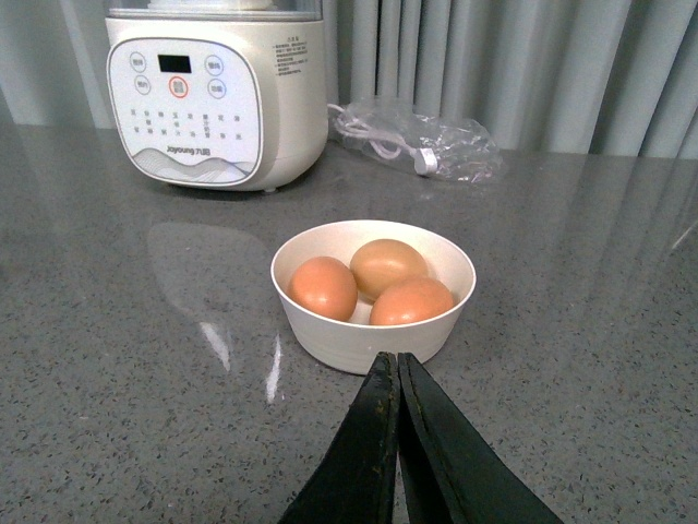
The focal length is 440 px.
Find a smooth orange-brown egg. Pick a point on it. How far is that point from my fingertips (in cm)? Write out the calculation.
Where the fingertips would meet: pixel (383, 365), depth ≈ 10.0 cm
Smooth orange-brown egg: pixel (416, 299), depth ≈ 23.1 cm
Ahead = object depth - fingertip depth = 23.1 - 10.0 = 13.1 cm
Right of the fingertips ≈ 2.7 cm
Down from the fingertips ≈ -0.5 cm
Distance = √(ahead² + right² + down²) = √(13.1² + 2.7² + (-0.5)²) = 13.4 cm
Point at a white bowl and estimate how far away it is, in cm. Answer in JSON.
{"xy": [347, 346], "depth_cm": 21.7}
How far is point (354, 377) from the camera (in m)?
0.240
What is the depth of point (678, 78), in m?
0.578
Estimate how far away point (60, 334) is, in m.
0.266
